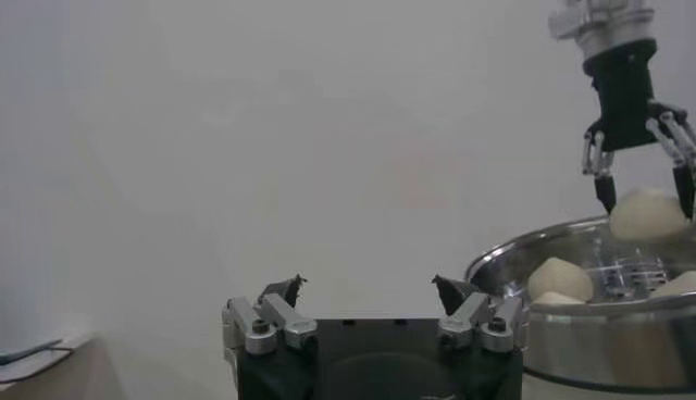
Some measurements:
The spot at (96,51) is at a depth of 61.9 cm.
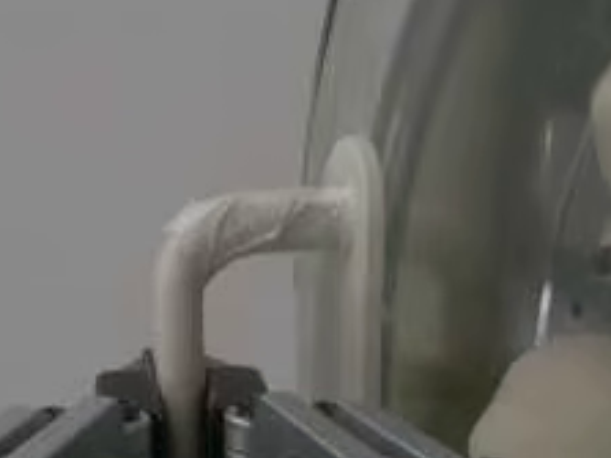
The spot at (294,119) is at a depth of 50.1 cm.
